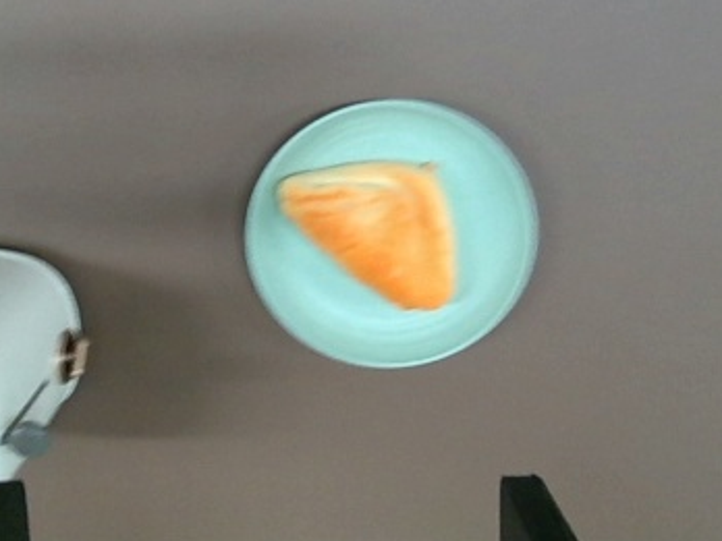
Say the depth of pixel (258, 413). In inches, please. 25.4
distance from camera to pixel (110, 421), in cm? 64.5
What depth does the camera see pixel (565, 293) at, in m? 0.604
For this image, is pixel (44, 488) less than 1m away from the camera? yes
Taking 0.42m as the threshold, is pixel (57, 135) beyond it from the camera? yes
